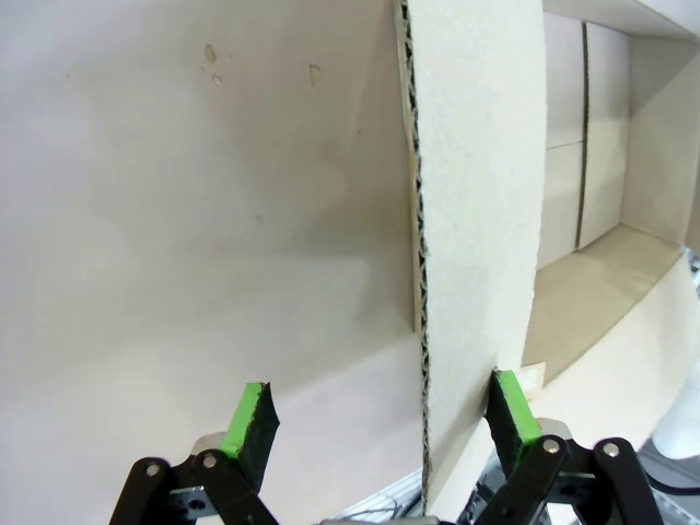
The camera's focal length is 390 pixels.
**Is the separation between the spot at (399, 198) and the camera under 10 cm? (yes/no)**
no

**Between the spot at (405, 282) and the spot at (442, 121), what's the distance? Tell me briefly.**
The distance from the spot at (405, 282) to the spot at (442, 121) is 202 mm.

